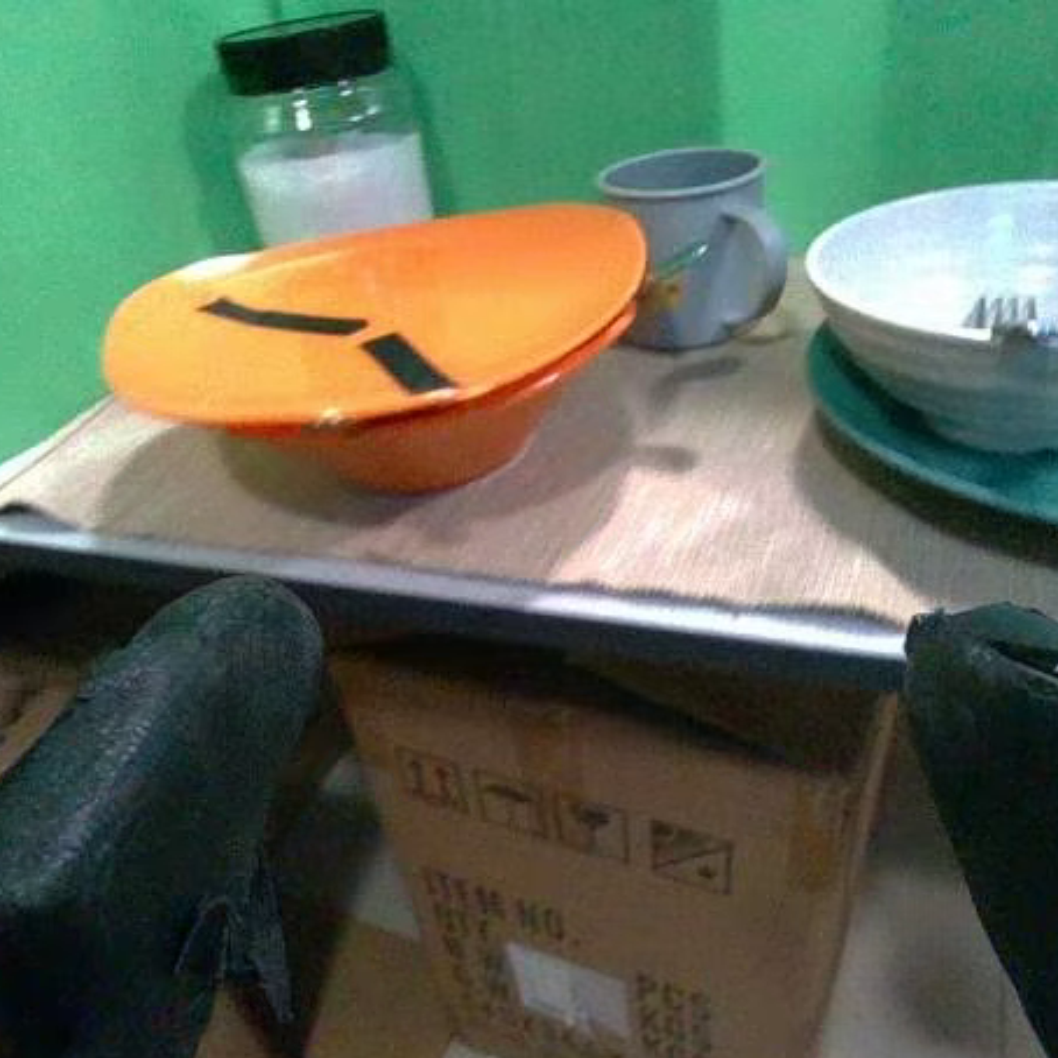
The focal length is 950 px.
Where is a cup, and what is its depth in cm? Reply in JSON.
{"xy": [718, 255], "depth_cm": 42.7}
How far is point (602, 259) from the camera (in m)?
0.392
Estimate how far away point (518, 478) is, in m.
0.386
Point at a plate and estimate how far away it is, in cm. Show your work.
Position in the image: (401, 320)
Opposite edges: (103, 367), (640, 283)
Size in pixels = √((640 - 103)² + (367 - 283)²) = 544 px
Actual size ≈ 20.8 cm
Distance from the camera = focal length · actual size / size in pixels = 950 · 20.8 / 544 = 36.3 cm
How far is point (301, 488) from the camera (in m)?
0.406
